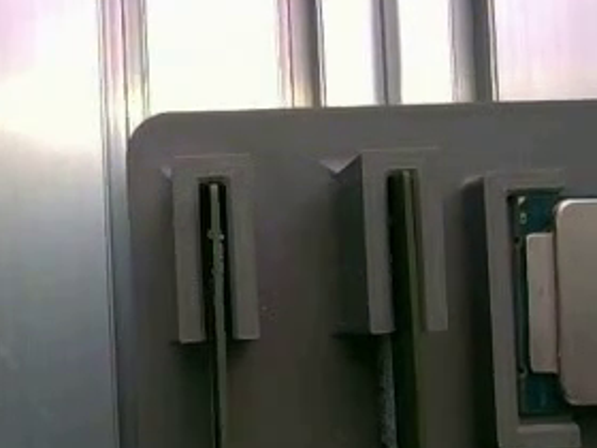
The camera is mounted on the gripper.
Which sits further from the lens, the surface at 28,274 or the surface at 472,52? The surface at 472,52.
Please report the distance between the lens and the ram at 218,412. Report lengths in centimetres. 16.5 centimeters.
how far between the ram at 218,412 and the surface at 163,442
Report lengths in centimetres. 1.9 centimeters.
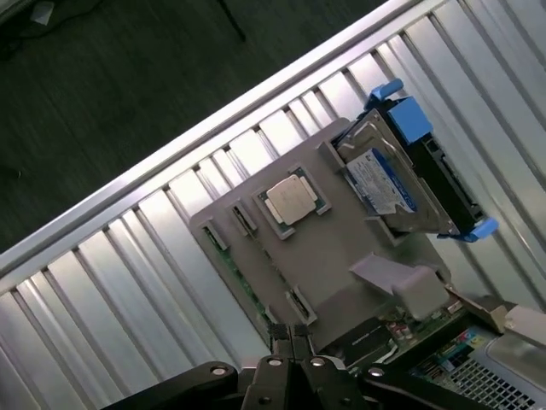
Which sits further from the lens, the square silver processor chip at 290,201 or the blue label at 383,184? The square silver processor chip.
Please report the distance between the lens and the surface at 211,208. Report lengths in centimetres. 36.4 centimeters.
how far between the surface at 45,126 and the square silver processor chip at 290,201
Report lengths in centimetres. 126.2 centimeters.
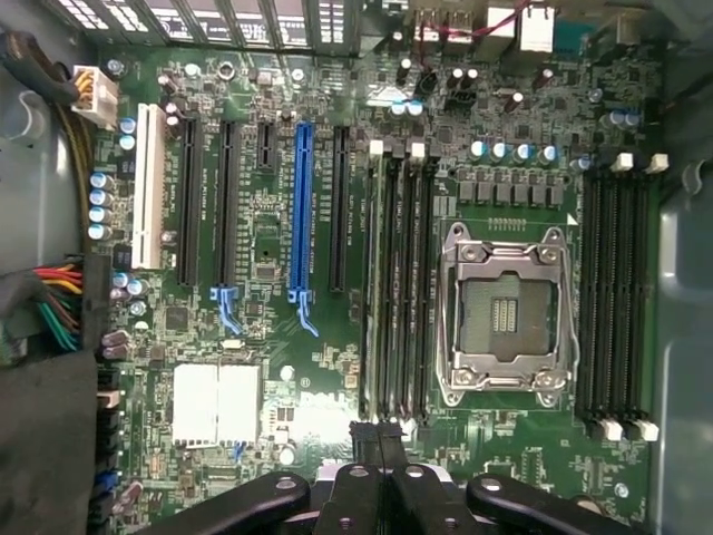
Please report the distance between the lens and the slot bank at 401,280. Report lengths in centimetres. 24.7 centimeters.
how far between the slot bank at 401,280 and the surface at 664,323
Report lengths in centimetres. 15.5 centimeters.
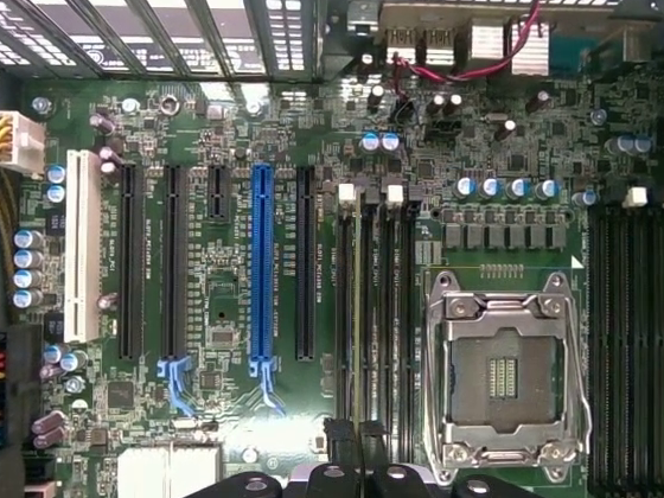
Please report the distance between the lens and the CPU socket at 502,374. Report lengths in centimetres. 22.5 centimeters.
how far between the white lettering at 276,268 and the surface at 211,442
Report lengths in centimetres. 8.9 centimeters.
